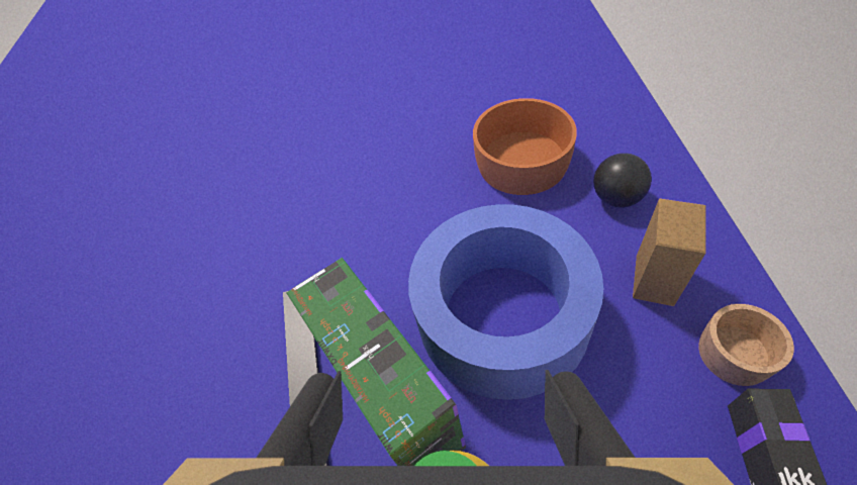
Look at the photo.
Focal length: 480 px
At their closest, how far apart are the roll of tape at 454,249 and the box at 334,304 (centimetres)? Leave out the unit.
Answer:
1.5
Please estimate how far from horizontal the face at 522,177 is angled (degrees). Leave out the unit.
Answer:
88
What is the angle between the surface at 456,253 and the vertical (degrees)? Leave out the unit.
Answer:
1
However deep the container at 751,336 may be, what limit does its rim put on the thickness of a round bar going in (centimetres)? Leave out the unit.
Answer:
3.5
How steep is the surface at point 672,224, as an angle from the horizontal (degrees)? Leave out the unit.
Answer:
0
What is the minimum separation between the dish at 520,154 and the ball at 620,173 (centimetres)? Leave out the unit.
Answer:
2.2
